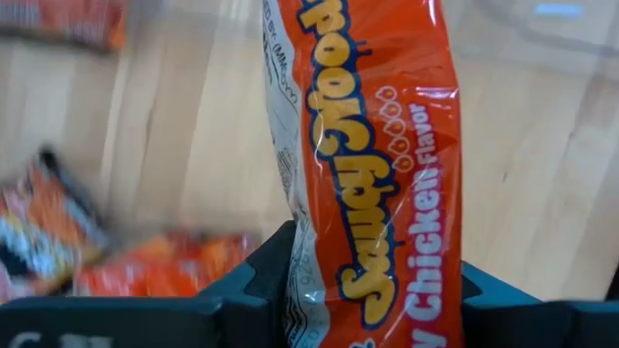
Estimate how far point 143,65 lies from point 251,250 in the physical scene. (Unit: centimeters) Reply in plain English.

The distance separating point 251,250 and point 143,65 is roughly 22 cm.

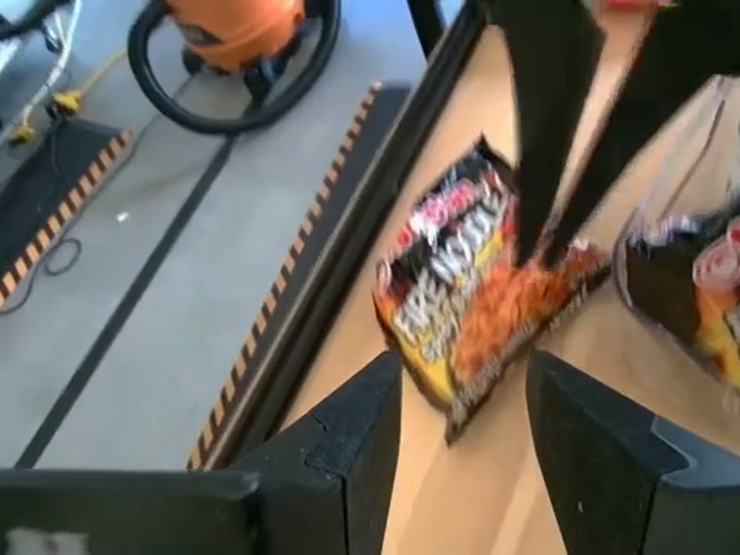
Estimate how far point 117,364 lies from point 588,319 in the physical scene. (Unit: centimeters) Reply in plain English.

The distance separating point 588,319 and point 117,364 is roughly 146 cm.

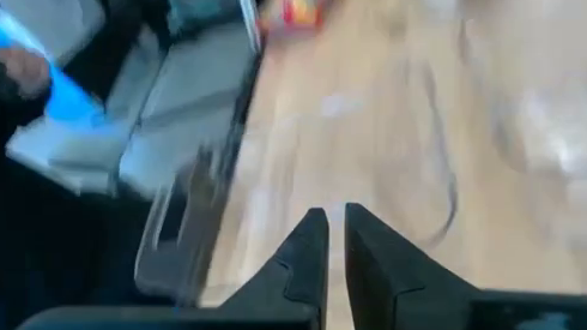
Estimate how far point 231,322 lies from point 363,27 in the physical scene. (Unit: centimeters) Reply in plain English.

The distance separating point 363,27 and point 231,322 is roughly 56 cm.

